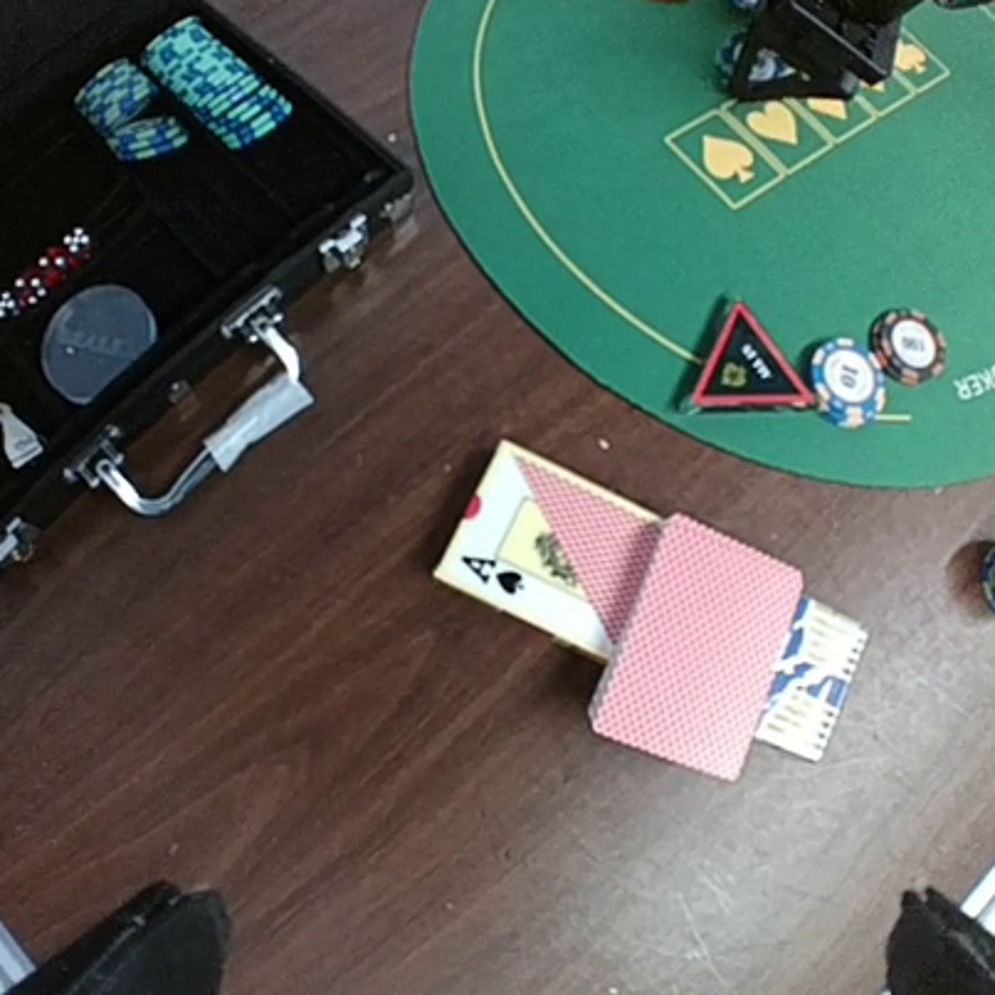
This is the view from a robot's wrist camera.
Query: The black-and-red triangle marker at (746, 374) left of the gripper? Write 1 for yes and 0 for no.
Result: 0
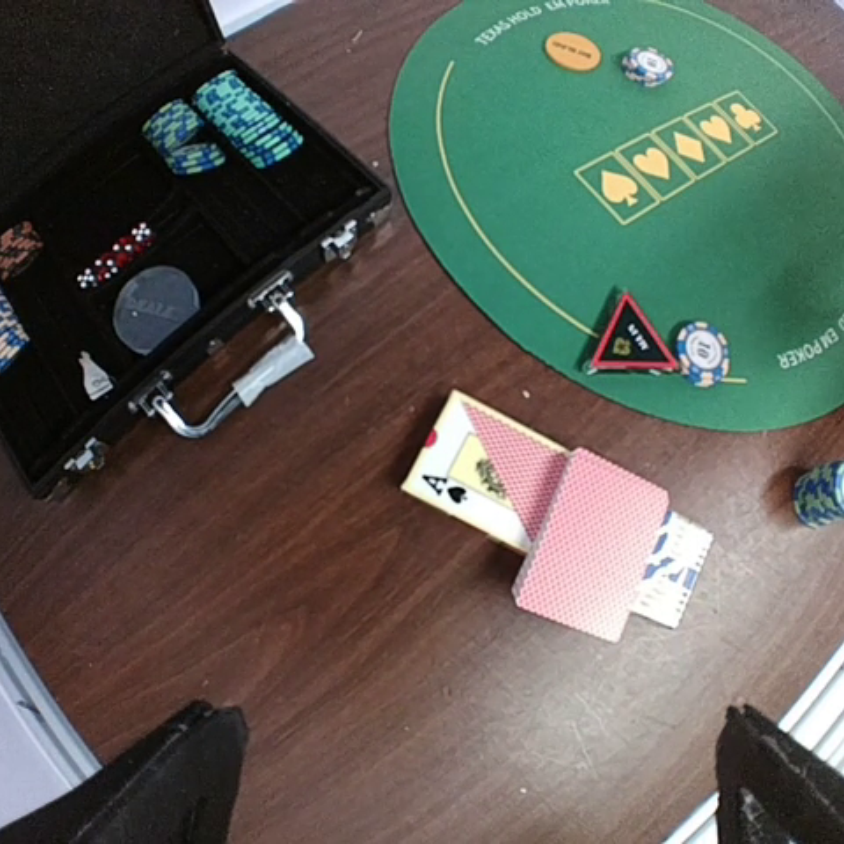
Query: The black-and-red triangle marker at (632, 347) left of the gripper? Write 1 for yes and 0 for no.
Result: 0
